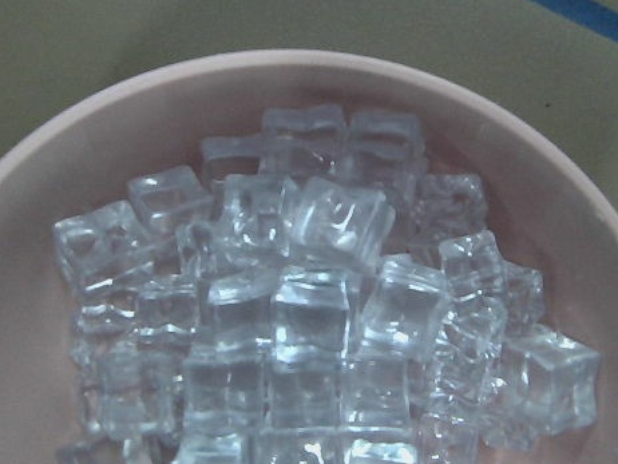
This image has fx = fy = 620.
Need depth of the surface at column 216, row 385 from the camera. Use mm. 203 mm
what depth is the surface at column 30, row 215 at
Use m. 0.175 m
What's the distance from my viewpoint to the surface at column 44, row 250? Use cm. 19.5 cm
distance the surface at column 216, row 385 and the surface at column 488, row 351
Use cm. 8.8 cm
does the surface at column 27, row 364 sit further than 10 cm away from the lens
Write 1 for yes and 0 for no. 1
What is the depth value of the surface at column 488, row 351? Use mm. 198 mm
